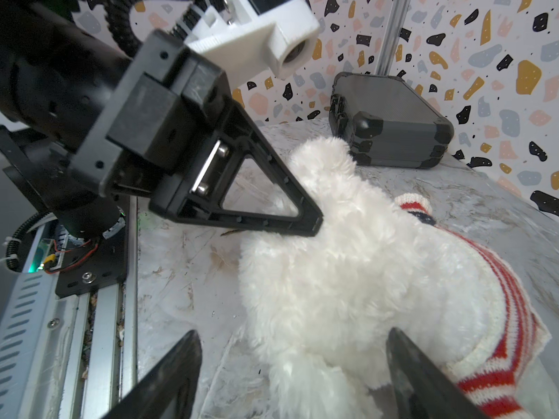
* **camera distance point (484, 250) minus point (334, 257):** 4.2 cm.
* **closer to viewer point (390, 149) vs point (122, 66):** Point (122, 66).
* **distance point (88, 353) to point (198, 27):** 31.0 cm.
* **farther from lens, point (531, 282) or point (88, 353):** Point (531, 282).
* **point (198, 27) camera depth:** 13.7 cm.
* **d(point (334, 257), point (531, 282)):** 40.9 cm.
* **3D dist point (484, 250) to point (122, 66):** 25.1 cm.
